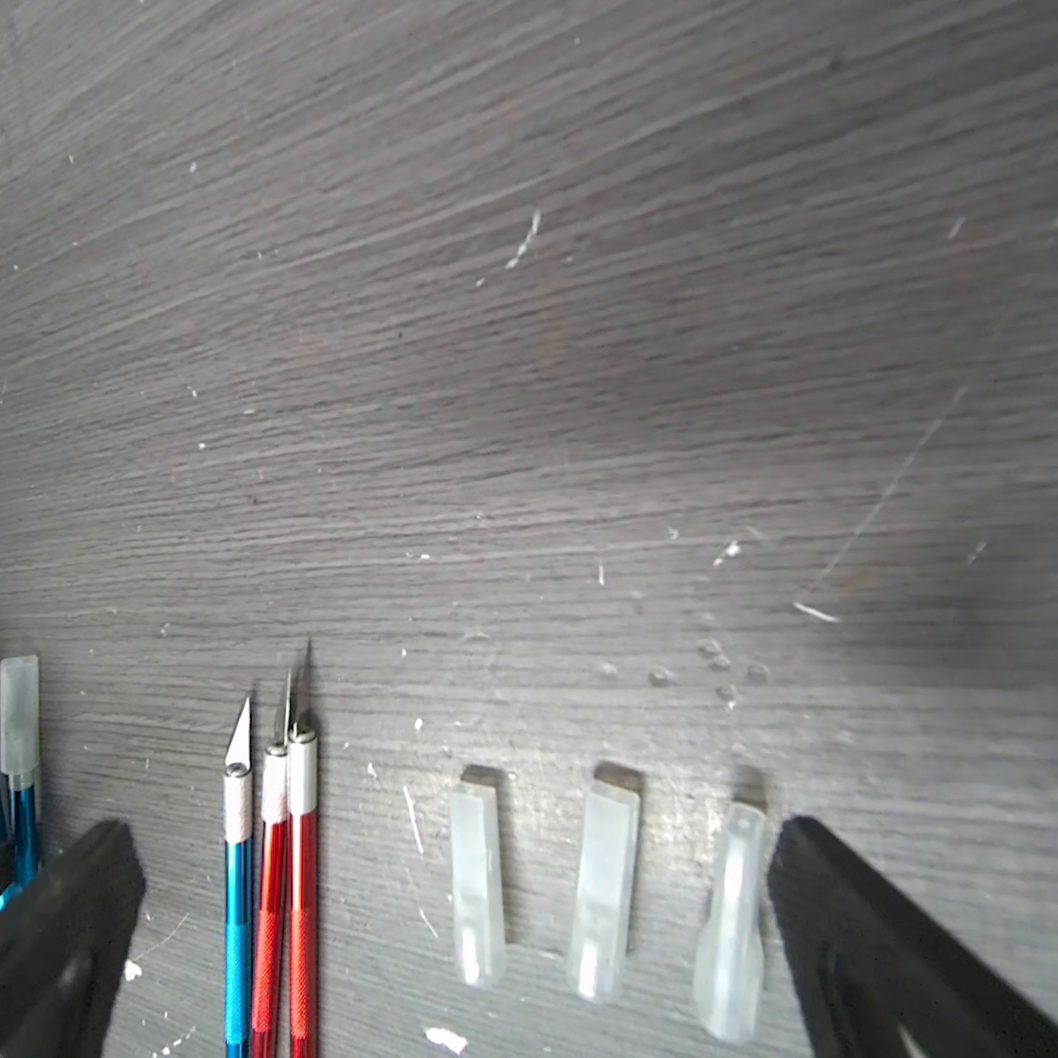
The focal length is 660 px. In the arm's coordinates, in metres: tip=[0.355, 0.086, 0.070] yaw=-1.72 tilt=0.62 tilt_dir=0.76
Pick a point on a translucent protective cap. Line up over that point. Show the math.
Translucent protective cap: pixel (471, 798)
Spot straight below the gripper: (602, 697)
Offset right in the picture ≈ -0.031 m
Offset up in the picture ≈ -0.029 m
Picture right, in the arm's axes = (cos(yaw), sin(yaw)) = (cos(-1.72), sin(-1.72)) = (-0.149, -0.989)
Picture up, in the arm's axes = (-sin(yaw), cos(yaw)) = (0.989, -0.149)
Move = offset right * picture right + offset up * picture up = -0.031 * (-0.149, -0.989) + (-0.029) * (0.989, -0.149) = (-0.024, 0.035) m
Target = tip + move = (0.355, 0.086) + (-0.024, 0.035) = (0.331, 0.121) m
Distance to move = sqrt((-0.024)^2 + 0.035^2) = 0.042 m
Lined up before moving (within 0.02 m)? 0.042 >= 0.02, so no
